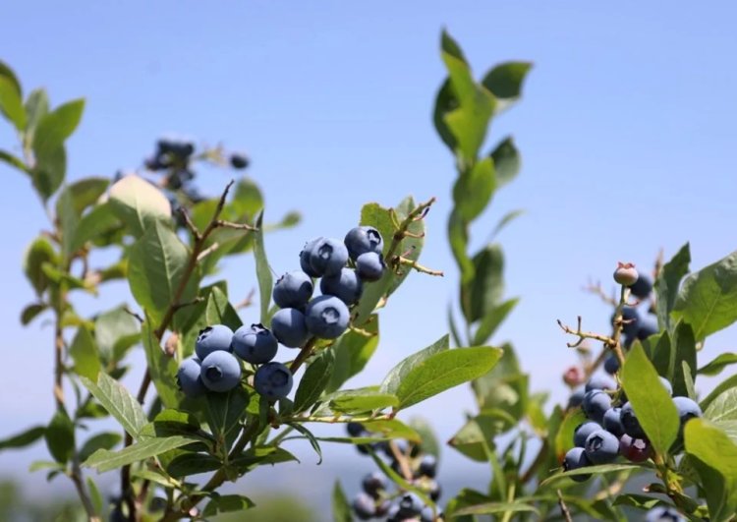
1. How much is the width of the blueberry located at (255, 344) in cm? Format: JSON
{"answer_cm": 1.5}
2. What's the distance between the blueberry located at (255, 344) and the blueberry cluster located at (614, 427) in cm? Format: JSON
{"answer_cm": 14.4}
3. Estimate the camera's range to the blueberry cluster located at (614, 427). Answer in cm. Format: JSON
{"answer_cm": 51.7}
